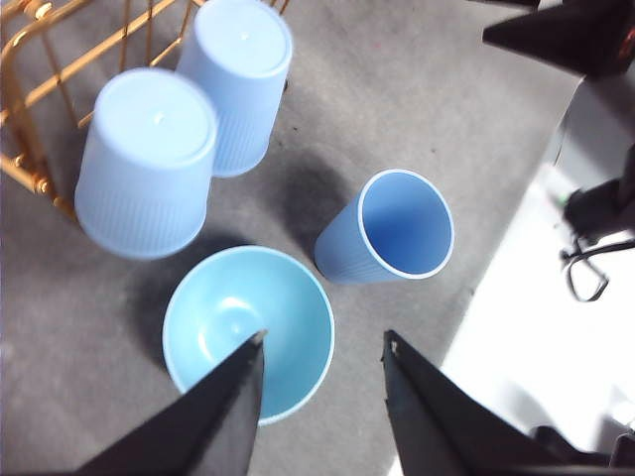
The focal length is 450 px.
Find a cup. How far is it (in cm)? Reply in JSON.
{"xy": [389, 231], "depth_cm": 39.3}
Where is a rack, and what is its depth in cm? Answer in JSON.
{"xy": [40, 110], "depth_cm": 34.7}
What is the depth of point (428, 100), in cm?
52.8
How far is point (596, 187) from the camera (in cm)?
53.9
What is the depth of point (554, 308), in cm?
51.9
